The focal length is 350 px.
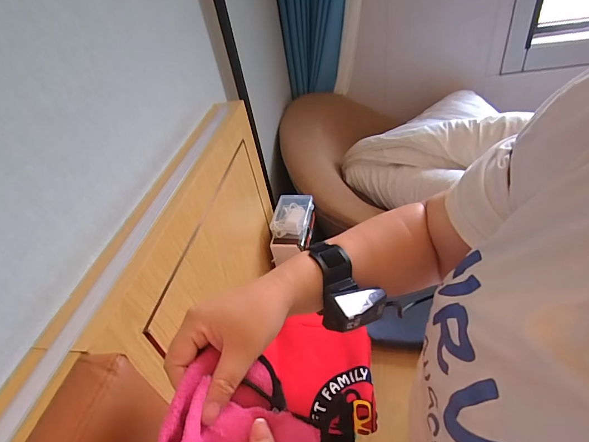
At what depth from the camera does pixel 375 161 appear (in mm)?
1198

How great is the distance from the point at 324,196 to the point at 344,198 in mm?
62

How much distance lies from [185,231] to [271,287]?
25.9cm

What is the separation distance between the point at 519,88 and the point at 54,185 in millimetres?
1790

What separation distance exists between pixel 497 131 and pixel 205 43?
0.770m

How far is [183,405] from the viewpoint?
268mm

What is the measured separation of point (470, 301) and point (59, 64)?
0.504 meters

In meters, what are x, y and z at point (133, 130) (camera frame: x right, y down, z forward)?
(-0.247, -0.139, 0.541)

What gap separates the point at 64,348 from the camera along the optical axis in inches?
13.91

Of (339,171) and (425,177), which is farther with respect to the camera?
(339,171)

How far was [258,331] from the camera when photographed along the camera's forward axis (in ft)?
1.003

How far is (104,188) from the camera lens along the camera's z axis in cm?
47.6

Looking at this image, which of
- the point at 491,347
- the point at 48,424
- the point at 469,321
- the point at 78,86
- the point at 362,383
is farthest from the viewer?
the point at 362,383

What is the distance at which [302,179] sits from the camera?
112.5 centimetres

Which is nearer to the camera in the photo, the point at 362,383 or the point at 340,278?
the point at 340,278

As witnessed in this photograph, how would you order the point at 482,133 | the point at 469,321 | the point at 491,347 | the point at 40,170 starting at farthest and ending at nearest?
the point at 482,133, the point at 40,170, the point at 469,321, the point at 491,347

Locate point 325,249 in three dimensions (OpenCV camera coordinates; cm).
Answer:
(3.3, 3.1, 37.2)

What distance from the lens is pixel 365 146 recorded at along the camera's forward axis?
1206 millimetres

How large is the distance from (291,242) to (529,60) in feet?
4.346

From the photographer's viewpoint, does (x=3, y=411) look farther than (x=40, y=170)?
No

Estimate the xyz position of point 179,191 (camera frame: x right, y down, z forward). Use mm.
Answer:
(-177, -45, 540)

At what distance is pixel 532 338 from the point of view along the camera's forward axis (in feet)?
0.705

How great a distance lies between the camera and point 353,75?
1.821 meters
